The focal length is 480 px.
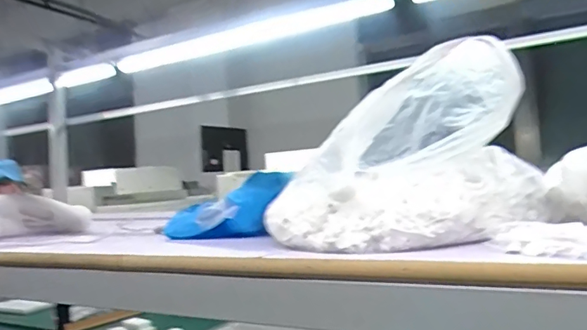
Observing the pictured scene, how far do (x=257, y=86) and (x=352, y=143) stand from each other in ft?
3.661

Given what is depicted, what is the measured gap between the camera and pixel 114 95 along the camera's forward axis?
1.467 m

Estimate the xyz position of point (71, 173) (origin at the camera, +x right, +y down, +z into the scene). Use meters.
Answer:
(-1.018, 0.039, 2.211)

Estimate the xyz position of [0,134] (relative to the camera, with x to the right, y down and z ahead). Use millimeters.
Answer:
(-948, -99, 1556)

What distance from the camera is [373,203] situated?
44.6cm

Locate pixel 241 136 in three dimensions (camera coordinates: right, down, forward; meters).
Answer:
(-0.305, -0.164, 2.804)

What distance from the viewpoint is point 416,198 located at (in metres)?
0.453

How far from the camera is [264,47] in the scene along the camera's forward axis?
4.696 feet

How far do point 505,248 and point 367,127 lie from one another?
0.184 metres

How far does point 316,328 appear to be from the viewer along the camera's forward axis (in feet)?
5.398

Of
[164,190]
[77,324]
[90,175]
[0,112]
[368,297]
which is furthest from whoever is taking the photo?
[164,190]

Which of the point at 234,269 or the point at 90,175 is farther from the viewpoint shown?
the point at 90,175

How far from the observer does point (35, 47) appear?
1.324 metres

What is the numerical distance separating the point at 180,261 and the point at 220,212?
19.6cm

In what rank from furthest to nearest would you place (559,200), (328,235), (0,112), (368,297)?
(368,297) > (0,112) > (559,200) > (328,235)

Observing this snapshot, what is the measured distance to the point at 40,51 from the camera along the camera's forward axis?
1354mm

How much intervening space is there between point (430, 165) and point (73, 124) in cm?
141.6

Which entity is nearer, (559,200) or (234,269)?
(234,269)

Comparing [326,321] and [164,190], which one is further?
[164,190]

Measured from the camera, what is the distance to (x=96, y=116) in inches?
60.20

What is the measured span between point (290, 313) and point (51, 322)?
955 millimetres

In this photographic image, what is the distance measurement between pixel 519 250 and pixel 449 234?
2.65 inches

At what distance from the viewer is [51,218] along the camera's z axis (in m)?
0.873
